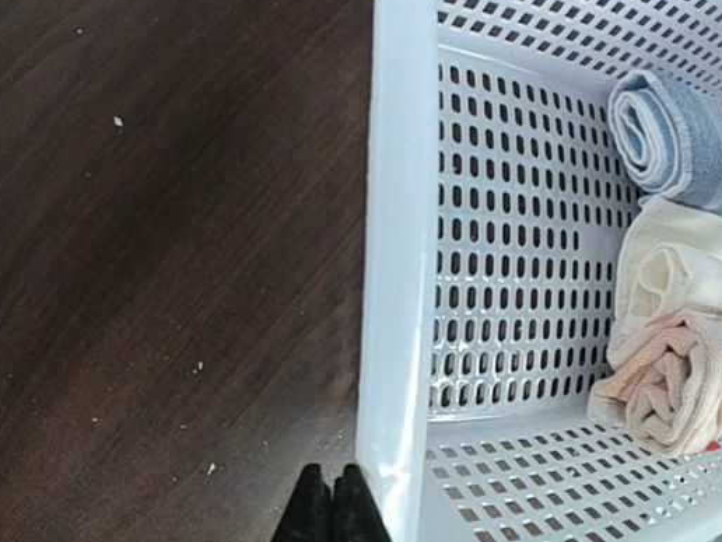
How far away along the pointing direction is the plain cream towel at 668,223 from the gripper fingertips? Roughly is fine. Approximately 127 millimeters
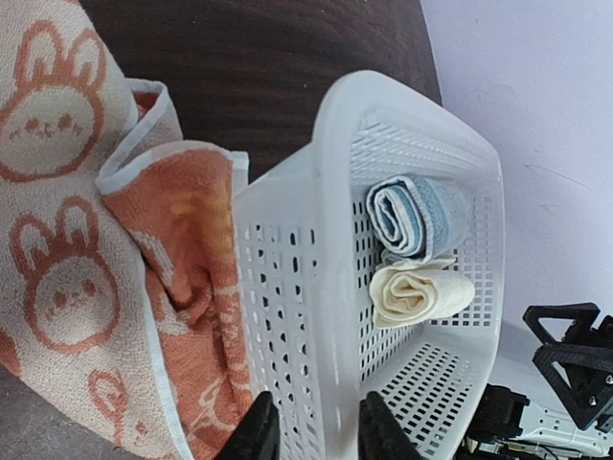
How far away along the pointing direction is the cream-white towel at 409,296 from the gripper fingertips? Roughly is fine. Approximately 159 millimeters
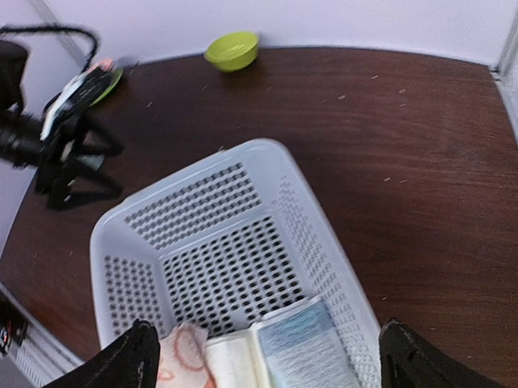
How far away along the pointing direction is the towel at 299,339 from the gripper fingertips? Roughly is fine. Approximately 98 millimeters
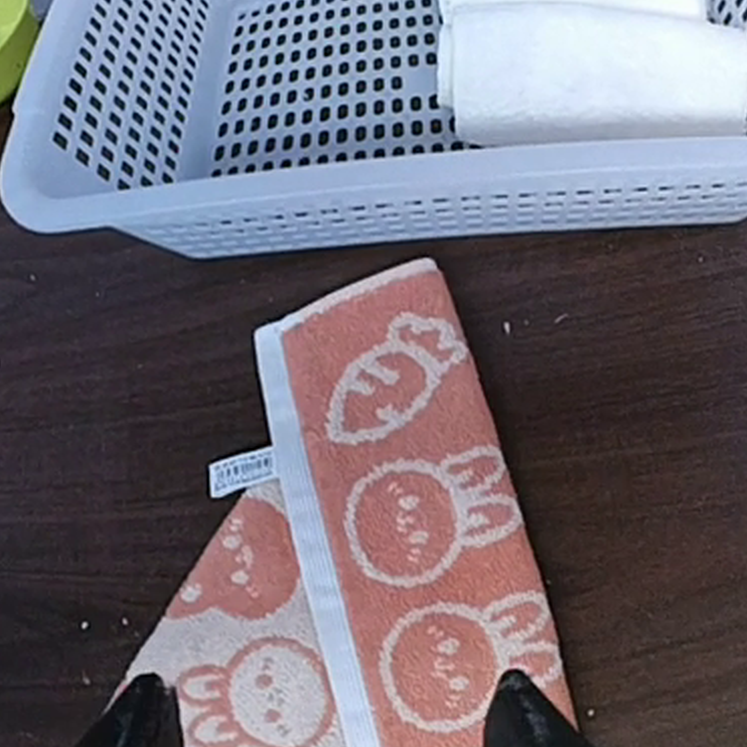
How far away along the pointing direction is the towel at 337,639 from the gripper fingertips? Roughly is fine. Approximately 116 millimeters
